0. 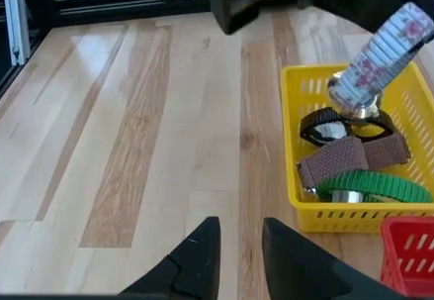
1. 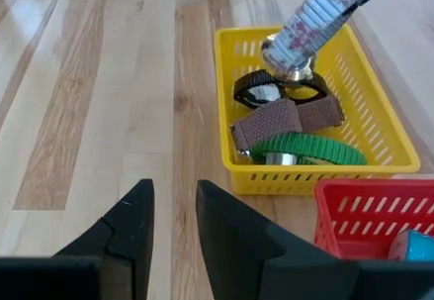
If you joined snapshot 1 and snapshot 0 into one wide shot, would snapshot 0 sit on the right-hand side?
no
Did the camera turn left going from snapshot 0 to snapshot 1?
no
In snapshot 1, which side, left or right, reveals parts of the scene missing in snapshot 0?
right
